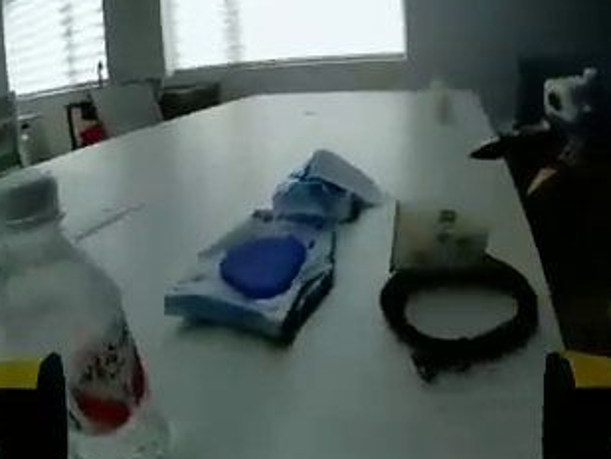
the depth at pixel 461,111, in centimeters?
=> 121.1 centimeters
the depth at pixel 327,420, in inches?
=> 9.6 inches
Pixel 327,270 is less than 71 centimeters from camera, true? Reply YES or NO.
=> YES
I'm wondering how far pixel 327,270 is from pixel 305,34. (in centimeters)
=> 242.7 centimeters
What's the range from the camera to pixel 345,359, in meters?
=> 0.295 meters
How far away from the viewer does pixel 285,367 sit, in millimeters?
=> 294 millimeters
